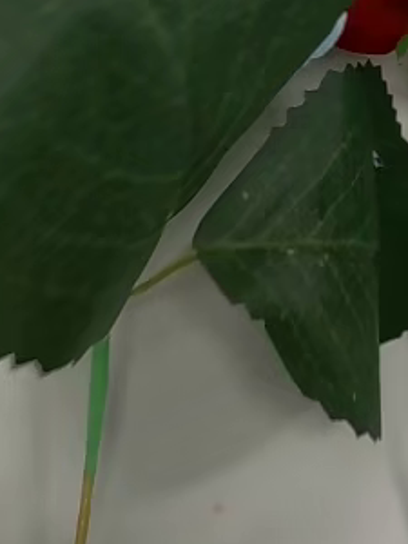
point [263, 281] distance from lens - 147 mm
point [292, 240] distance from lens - 148 mm
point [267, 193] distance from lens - 148 mm
